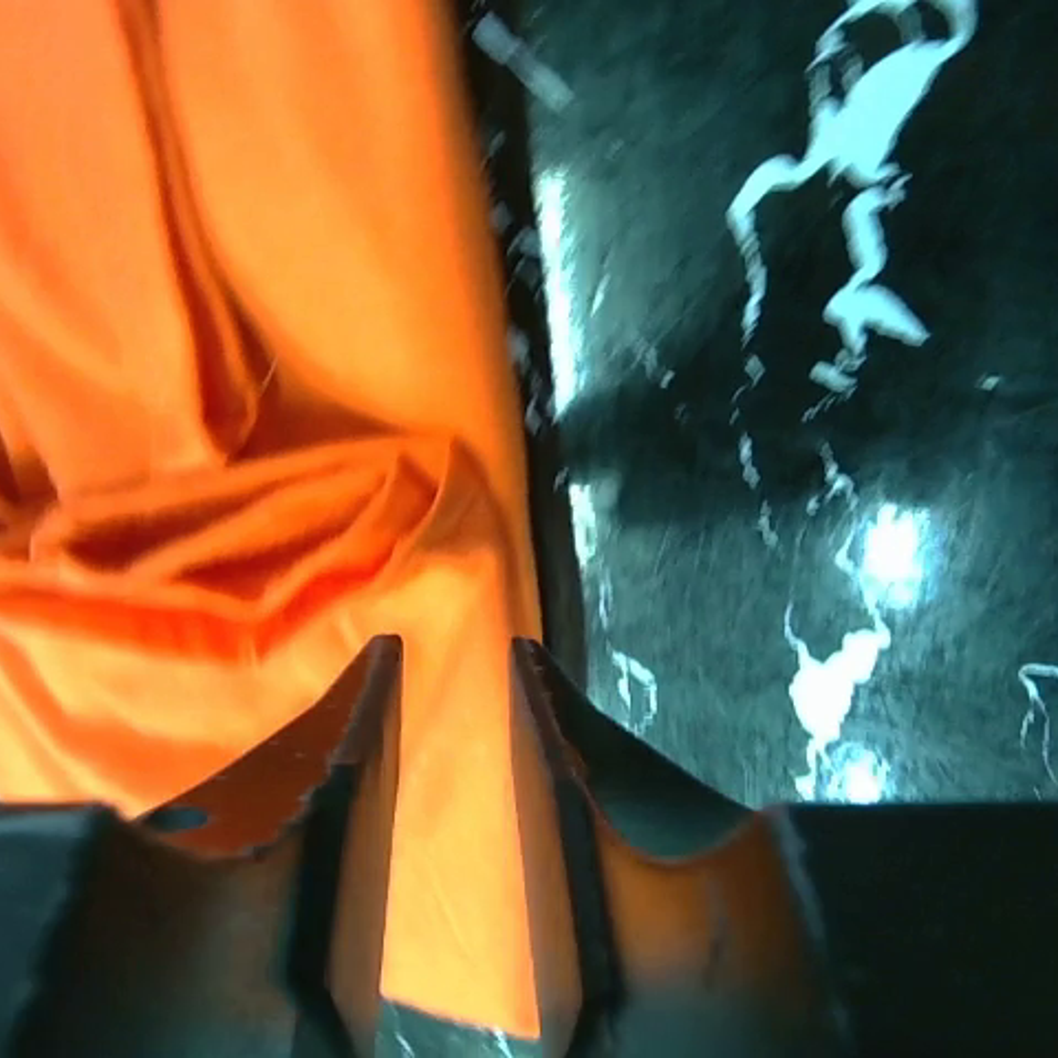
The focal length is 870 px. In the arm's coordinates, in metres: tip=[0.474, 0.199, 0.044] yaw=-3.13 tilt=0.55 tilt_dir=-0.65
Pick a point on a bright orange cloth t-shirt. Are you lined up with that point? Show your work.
Bright orange cloth t-shirt: at (128, 276)
Going straight down, the gripper lands at: (482, 612)
Gap right in the picture ≈ -0.065 m
Gap up in the picture ≈ 0.056 m
Picture right, in the arm's axes = (cos(yaw), sin(yaw)) = (cos(-3.13), sin(-3.13)) = (-1.000, -0.012)
Picture up, in the arm's axes = (-sin(yaw), cos(yaw)) = (0.012, -1.000)
Move = gap right × picture right + gap up × picture up = -0.065 × (-1.000, -0.012) + 0.056 × (0.012, -1.000) = (0.066, -0.055) m
New position = tip + move = (0.474, 0.199) + (0.066, -0.055) = (0.540, 0.144) m
Length of the move = √(0.066² + (-0.055)²) = 0.086 m
Lined up (within 0.02 m)? 0.086 ≥ 0.02, so no
